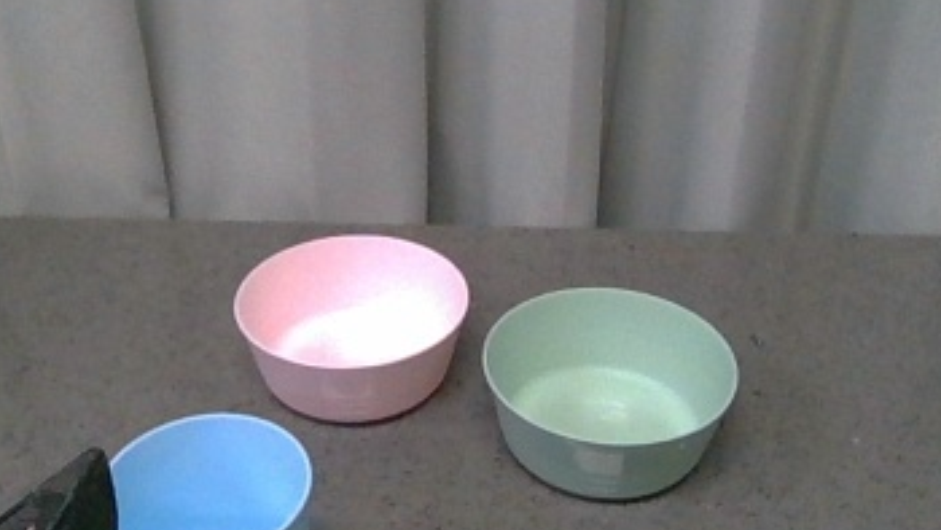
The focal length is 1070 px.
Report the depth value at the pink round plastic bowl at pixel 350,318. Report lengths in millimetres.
About 603 millimetres
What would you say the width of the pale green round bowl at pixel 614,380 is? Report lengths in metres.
About 0.11 metres
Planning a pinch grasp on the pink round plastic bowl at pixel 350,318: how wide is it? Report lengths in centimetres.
About 11 centimetres
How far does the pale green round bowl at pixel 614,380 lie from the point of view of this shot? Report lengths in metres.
About 0.55 metres
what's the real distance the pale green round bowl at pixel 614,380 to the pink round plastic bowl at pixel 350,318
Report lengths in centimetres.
About 15 centimetres
